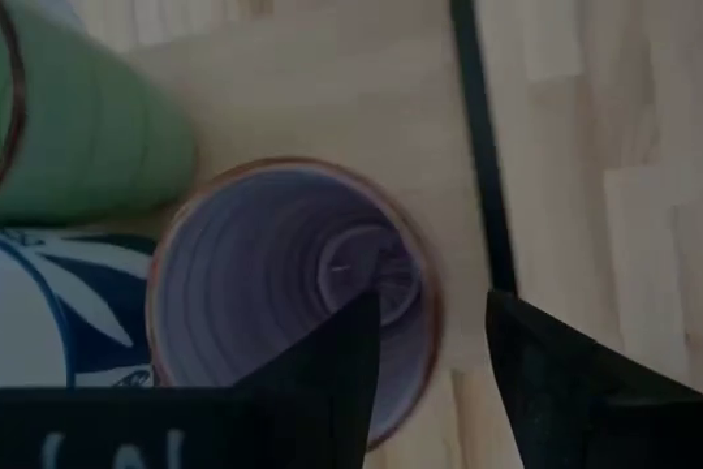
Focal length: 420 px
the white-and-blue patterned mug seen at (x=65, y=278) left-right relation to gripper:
Left.
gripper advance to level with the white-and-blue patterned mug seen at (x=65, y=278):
2 centimeters.
